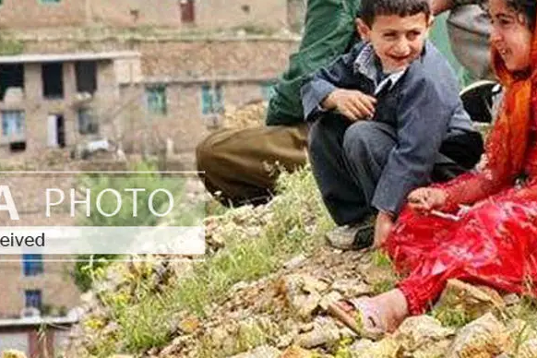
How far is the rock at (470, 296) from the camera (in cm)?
883.2
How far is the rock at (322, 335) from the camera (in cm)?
899.6
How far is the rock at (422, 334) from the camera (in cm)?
872.1
